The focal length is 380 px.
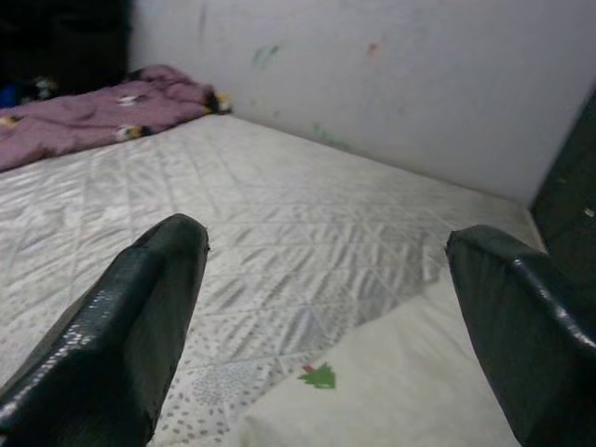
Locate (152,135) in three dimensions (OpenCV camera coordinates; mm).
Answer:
(-494, -281, 1280)

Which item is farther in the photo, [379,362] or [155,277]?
[379,362]

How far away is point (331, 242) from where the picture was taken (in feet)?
2.898

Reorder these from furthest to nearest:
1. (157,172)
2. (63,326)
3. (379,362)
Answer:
(157,172) → (379,362) → (63,326)

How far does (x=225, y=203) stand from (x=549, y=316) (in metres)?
0.921

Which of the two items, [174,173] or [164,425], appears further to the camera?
[174,173]

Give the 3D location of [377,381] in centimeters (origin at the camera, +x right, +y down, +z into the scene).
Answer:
(8.4, 17.3, 40.3)

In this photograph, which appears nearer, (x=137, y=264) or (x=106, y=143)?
(x=137, y=264)

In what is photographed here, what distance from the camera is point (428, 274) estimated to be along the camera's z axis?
0.848 metres

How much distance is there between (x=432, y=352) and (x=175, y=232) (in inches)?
16.54

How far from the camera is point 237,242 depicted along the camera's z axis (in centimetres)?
81.2

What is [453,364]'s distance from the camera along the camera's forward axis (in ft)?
1.356

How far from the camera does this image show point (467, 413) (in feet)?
1.179

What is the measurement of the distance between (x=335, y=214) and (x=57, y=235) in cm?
63.1

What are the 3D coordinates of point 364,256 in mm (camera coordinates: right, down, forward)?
(149, 85, 859)

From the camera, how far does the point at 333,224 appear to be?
961 millimetres

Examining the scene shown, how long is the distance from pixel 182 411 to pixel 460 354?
1.124ft

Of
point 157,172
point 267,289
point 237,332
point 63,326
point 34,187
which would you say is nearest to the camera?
point 63,326

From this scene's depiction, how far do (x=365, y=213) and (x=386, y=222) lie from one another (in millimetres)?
61

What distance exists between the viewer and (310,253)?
2.719 ft

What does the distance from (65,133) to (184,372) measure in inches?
35.40

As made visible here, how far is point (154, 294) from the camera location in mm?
66

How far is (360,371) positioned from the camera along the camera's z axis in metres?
0.419
